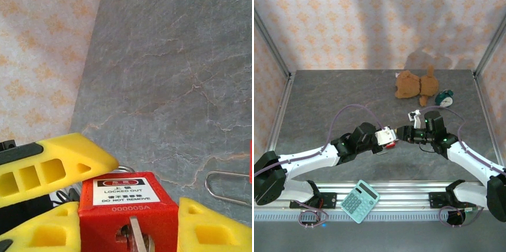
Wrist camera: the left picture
The gap from the gripper tips to the red padlock seen at (126, 213) is around 1.5 cm.
The range from the camera to the key seen at (138, 241) is 7.1 cm.
